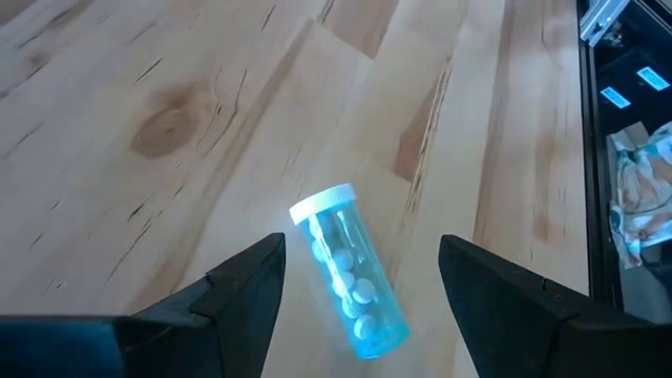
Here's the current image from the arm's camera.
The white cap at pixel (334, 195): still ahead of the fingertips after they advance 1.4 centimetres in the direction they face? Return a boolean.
true
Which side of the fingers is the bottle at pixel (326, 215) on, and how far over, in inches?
It comes to 0.6 inches left.
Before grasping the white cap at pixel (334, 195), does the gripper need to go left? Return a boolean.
true
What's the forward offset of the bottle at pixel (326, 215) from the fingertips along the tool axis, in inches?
Close to 0.9 inches.
